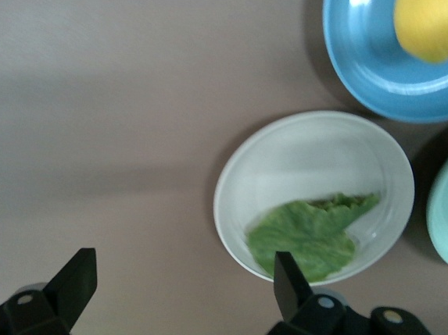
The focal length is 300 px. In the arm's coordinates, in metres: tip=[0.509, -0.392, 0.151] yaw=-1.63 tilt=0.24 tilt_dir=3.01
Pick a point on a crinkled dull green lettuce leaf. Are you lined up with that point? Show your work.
Crinkled dull green lettuce leaf: pixel (307, 229)
Spot straight below the gripper: (197, 161)
Offset right in the picture ≈ 0.117 m
Offset up in the picture ≈ -0.073 m
Picture right, in the arm's axes = (cos(yaw), sin(yaw)) = (cos(-1.63), sin(-1.63)) = (-0.059, -0.998)
Picture up, in the arm's axes = (-sin(yaw), cos(yaw)) = (0.998, -0.059)
Move = offset right × picture right + offset up × picture up = 0.117 × (-0.059, -0.998) + (-0.073) × (0.998, -0.059) = (-0.080, -0.112) m
New position = tip + move = (0.509, -0.392) + (-0.080, -0.112) = (0.429, -0.504) m
Length of the move = √((-0.080)² + (-0.112)²) = 0.138 m
Lined up (within 0.02 m)? 0.138 ≥ 0.02, so no
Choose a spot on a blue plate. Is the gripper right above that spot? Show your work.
Blue plate: pixel (403, 88)
Spot straight below the gripper: (197, 161)
Offset right in the picture ≈ 0.193 m
Offset up in the picture ≈ 0.074 m
Picture right, in the arm's axes = (cos(yaw), sin(yaw)) = (cos(-1.63), sin(-1.63)) = (-0.059, -0.998)
Picture up, in the arm's axes = (-sin(yaw), cos(yaw)) = (0.998, -0.059)
Move = offset right × picture right + offset up × picture up = 0.193 × (-0.059, -0.998) + 0.074 × (0.998, -0.059) = (0.062, -0.197) m
New position = tip + move = (0.509, -0.392) + (0.062, -0.197) = (0.571, -0.589) m
Length of the move = √(0.062² + (-0.197)²) = 0.207 m
Lined up (within 0.02 m)? 0.207 ≥ 0.02, so no
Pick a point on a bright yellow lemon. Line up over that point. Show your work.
Bright yellow lemon: pixel (424, 1)
Spot straight below the gripper: (197, 161)
Offset right in the picture ≈ 0.167 m
Offset up in the picture ≈ 0.140 m
Picture right, in the arm's axes = (cos(yaw), sin(yaw)) = (cos(-1.63), sin(-1.63)) = (-0.059, -0.998)
Picture up, in the arm's axes = (-sin(yaw), cos(yaw)) = (0.998, -0.059)
Move = offset right × picture right + offset up × picture up = 0.167 × (-0.059, -0.998) + 0.140 × (0.998, -0.059) = (0.130, -0.175) m
New position = tip + move = (0.509, -0.392) + (0.130, -0.175) = (0.639, -0.567) m
Length of the move = √(0.130² + (-0.175)²) = 0.218 m
Lined up already (within 0.02 m)? 0.218 ≥ 0.02, so no
